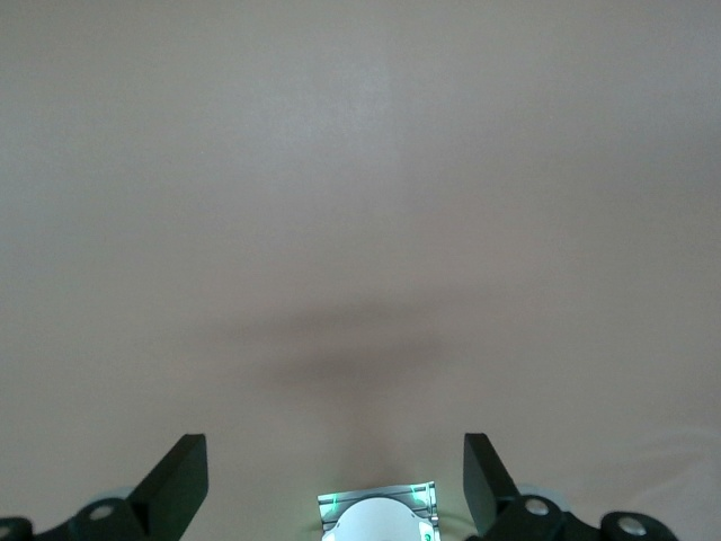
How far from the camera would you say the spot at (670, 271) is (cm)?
66.0
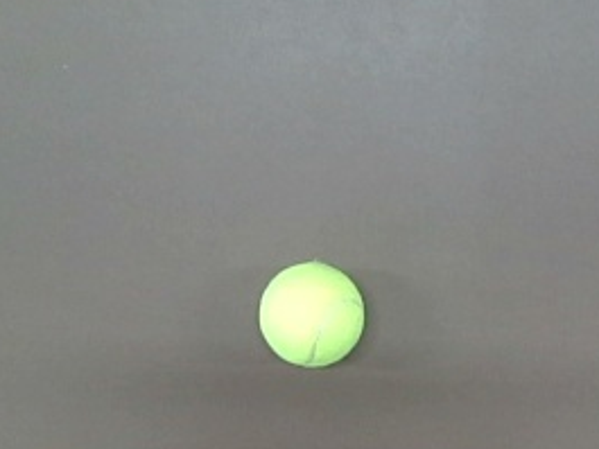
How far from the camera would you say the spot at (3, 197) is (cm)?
59.8
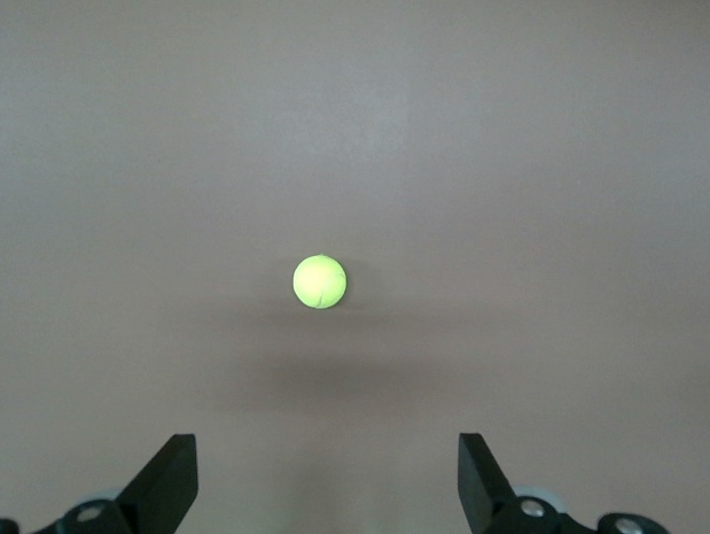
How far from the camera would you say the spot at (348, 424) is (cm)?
62.0
